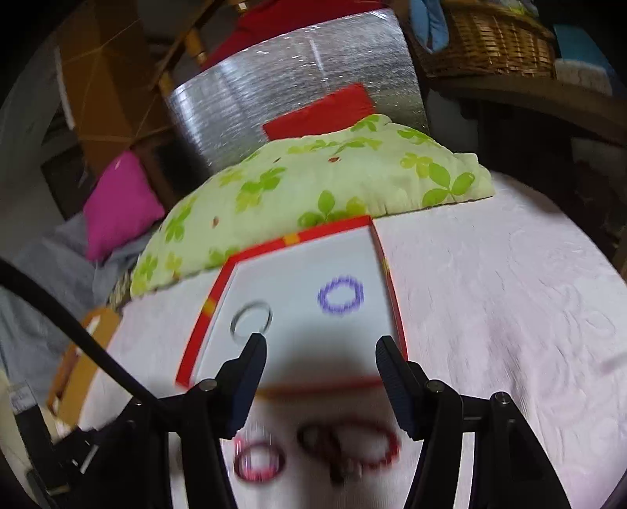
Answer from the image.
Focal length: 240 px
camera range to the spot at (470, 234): 0.311 m
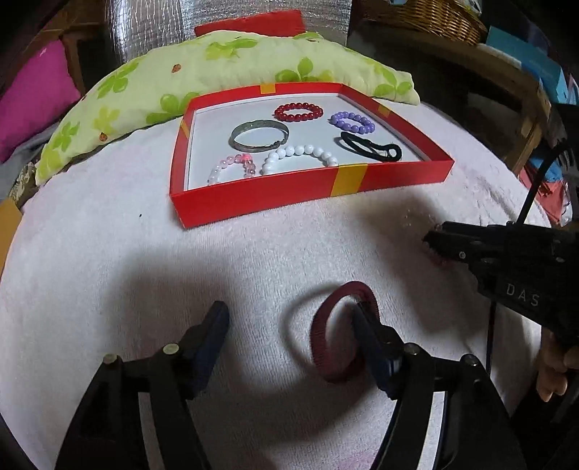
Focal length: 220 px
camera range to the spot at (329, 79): 0.326 m
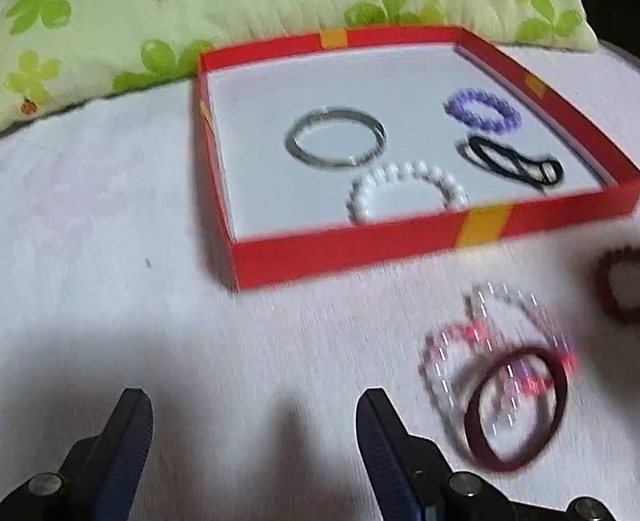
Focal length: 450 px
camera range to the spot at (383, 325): 0.199 m
